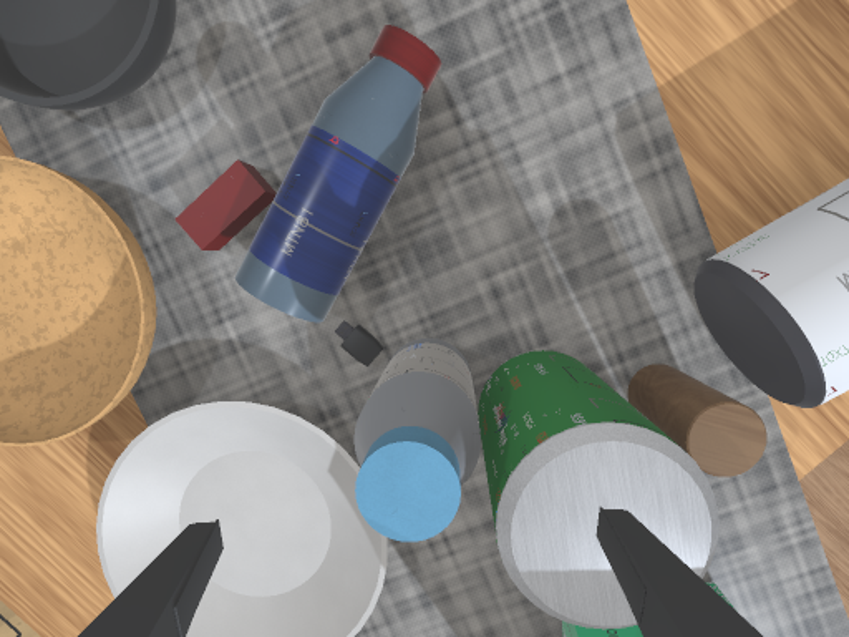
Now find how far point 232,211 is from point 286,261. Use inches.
Around 2 inches.

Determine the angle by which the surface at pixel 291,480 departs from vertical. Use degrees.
Around 90 degrees.

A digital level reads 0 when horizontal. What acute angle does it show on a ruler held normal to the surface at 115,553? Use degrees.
Around 54 degrees.

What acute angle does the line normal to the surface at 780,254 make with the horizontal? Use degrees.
Around 33 degrees.

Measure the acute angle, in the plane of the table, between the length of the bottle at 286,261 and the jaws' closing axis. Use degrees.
Around 60 degrees.

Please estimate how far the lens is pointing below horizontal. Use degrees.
Around 82 degrees.

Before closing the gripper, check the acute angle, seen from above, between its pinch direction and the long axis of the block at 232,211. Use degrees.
Around 40 degrees.

